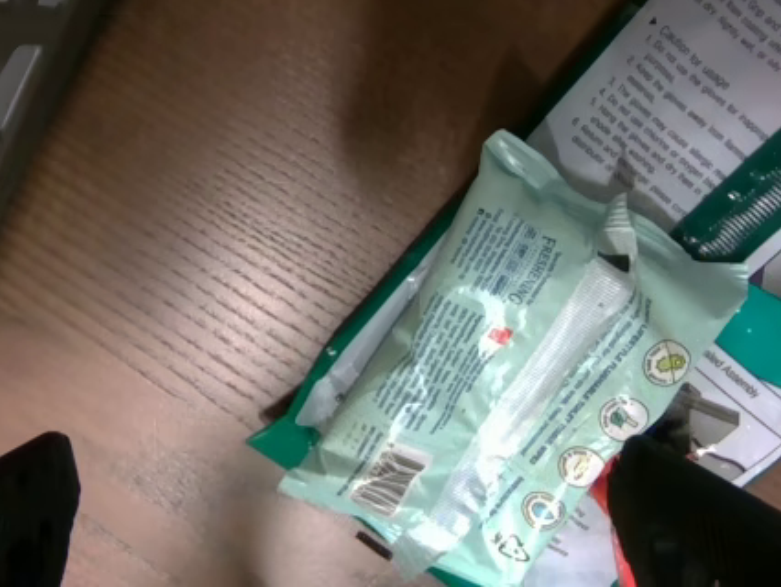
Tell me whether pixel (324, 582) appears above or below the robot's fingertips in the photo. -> Below
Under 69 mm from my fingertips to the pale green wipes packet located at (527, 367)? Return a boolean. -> False
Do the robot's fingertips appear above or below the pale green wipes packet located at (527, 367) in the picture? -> Below
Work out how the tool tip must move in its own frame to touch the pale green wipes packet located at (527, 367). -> Right: 53 mm / down: 28 mm / forward: 65 mm
